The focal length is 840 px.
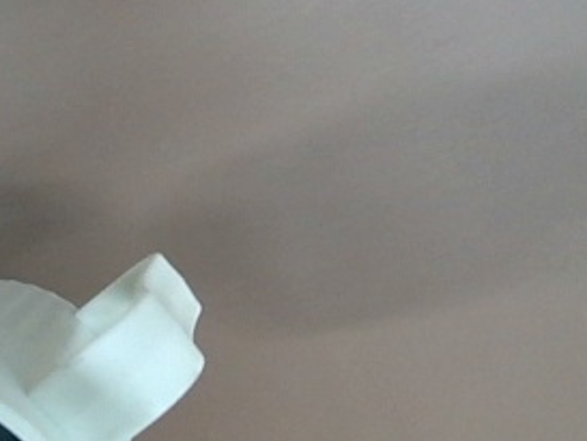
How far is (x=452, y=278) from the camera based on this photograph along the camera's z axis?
0.334 m

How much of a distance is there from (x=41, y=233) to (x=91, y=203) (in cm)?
2.5

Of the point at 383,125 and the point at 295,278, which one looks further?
the point at 295,278

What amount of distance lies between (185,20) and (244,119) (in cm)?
4.1

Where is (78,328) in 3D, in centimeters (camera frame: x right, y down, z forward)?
(-4.4, 2.2, 16.6)

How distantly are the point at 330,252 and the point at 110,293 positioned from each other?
0.160 metres

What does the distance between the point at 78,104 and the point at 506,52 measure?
15.2cm

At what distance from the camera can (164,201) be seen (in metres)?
0.317

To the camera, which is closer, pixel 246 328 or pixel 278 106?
pixel 278 106

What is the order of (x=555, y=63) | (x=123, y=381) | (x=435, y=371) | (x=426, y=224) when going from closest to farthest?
(x=123, y=381)
(x=555, y=63)
(x=426, y=224)
(x=435, y=371)

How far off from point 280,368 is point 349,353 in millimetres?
29

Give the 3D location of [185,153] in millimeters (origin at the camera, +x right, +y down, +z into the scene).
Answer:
(-41, -25, 310)

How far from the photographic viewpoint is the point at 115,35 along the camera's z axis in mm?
293

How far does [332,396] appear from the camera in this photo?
35.3 centimetres

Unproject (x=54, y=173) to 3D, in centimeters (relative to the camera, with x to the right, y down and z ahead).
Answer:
(-9.2, -1.8, 31.1)

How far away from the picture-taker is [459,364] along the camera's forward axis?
34.9 cm

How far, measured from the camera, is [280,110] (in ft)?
1.005

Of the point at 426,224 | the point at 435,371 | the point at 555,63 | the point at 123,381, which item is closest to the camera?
the point at 123,381

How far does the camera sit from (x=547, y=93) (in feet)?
1.013

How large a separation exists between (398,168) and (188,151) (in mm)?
78

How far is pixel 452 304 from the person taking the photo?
13.34 inches

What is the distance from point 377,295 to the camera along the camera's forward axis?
0.336 m

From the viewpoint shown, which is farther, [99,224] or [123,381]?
[99,224]
